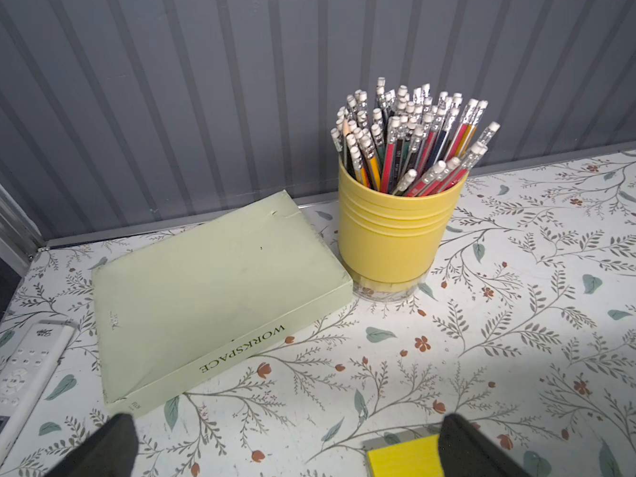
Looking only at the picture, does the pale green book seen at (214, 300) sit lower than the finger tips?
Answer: No
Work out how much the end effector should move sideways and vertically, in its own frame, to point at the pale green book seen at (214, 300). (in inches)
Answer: Left 3.1 inches, down 4.8 inches
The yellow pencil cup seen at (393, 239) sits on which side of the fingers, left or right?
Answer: Right
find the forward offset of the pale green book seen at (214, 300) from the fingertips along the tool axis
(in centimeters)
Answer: 23.0 centimeters
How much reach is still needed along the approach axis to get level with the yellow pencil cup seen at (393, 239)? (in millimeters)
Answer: 205 millimeters
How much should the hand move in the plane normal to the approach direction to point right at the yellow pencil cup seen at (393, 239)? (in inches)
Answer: Right 3.9 inches, down 1.6 inches
